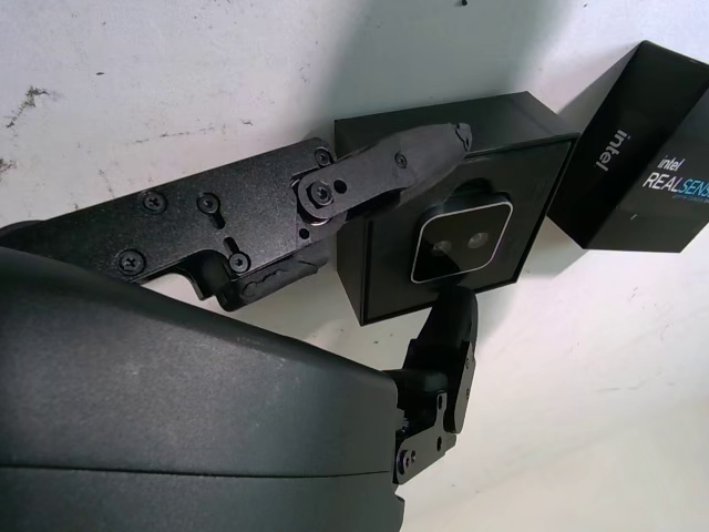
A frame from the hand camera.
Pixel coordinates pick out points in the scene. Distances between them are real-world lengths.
spatial distance pixel (537,251) to pixel (599,305):
4.8 in.
measured distance pixel (598,280) to pixel (666,88):
6.7 in.
more remote of pixel (666,88) and pixel (599,305):
Pixel (599,305).
lens-to-pixel (54,191) distance:
6.0 in.
dist pixel (54,191) to pixel (198,55):
2.8 in.
viewer distance to pixel (537,251):
10.7 in.
pixel (598,280) distance to camera:
12.7 in.
